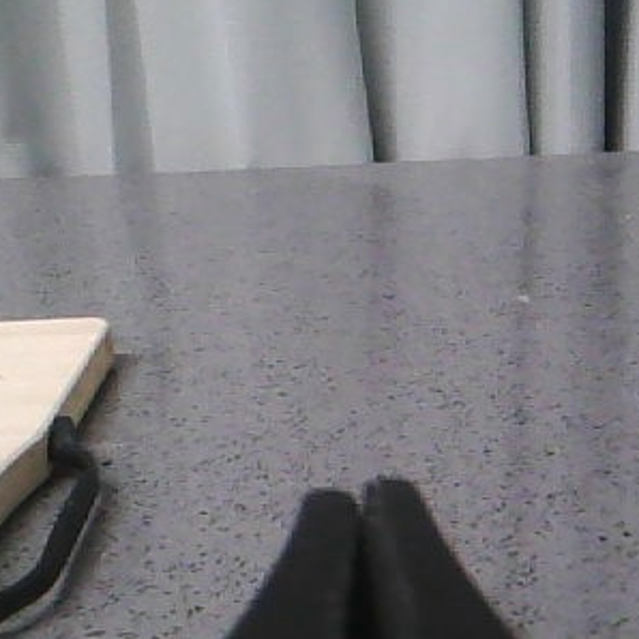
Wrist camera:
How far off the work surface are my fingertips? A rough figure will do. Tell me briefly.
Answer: To bring its tips level with the work surface, the hand must descend 106 mm.
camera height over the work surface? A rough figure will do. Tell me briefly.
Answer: The lens's height over the work surface is 175 mm.
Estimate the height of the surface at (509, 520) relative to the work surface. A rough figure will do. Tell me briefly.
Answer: Relative to the work surface, the height of the surface at (509, 520) is 0 mm.
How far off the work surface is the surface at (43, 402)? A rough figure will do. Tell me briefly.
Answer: The surface at (43, 402) is 20 mm above the work surface.
